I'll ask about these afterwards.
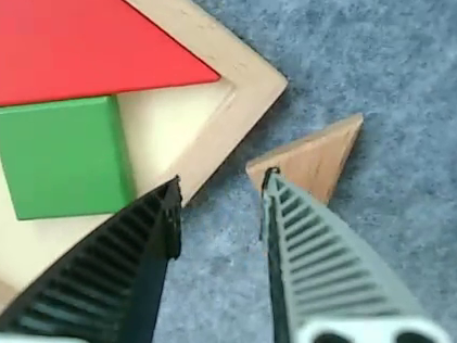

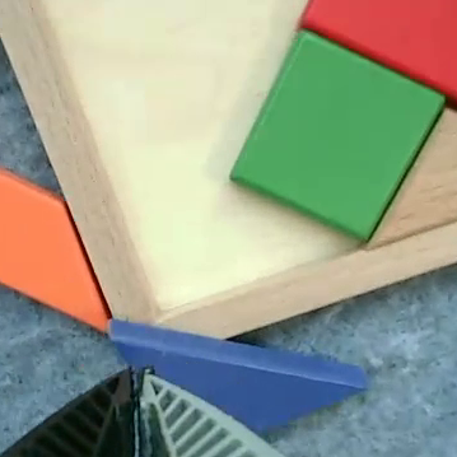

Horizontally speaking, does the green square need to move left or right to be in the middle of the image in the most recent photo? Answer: left
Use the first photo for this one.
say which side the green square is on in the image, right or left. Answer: left
